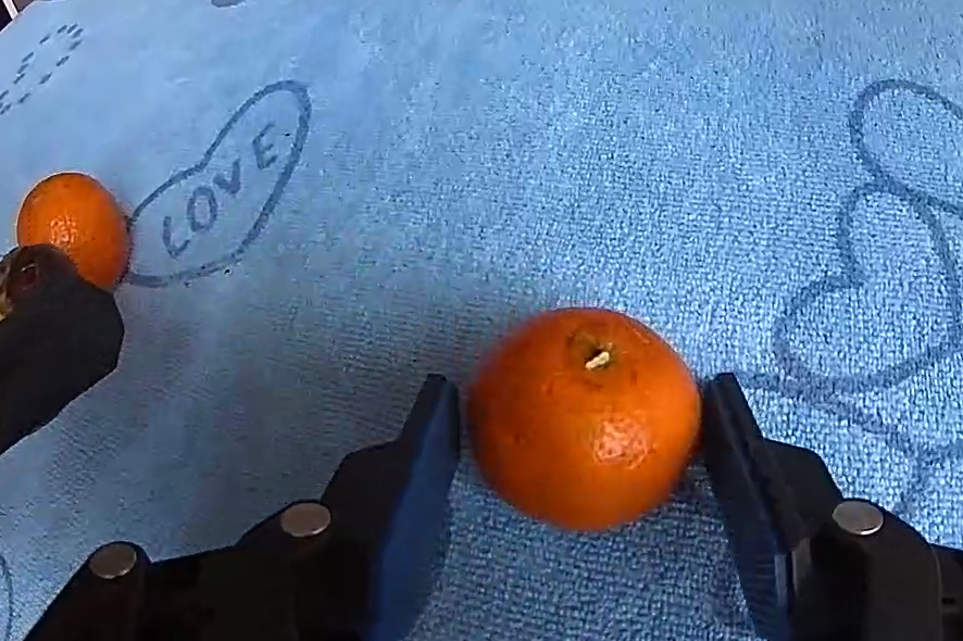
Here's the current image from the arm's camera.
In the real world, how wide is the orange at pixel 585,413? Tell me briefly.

About 3.7 cm.

